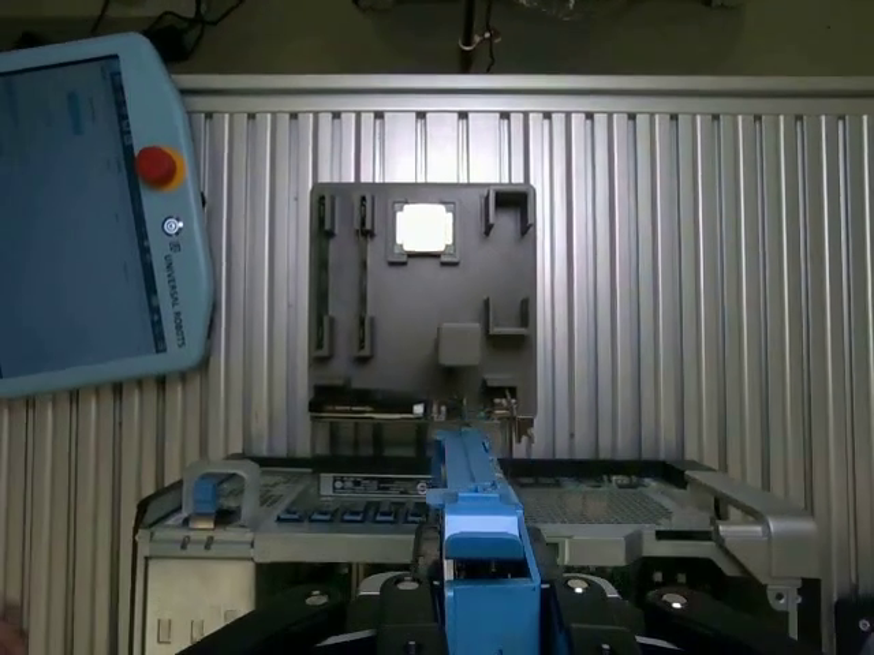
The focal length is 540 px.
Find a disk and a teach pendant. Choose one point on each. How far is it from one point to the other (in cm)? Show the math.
Disk: pixel (478, 539), depth ≈ 10.8 cm
Teach pendant: pixel (82, 205), depth ≈ 46.2 cm
Offset across the image ≈ 35.1 cm
Depth offset = 46.2 - 10.8 = 35.4 cm
Straight-line distance = sqrt(offset across the image^2 + depth offset^2) = sqrt(35.1^2 + 35.4^2) = 49.9 cm
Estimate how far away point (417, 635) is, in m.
0.081
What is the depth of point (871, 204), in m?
0.503
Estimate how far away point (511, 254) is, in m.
0.487
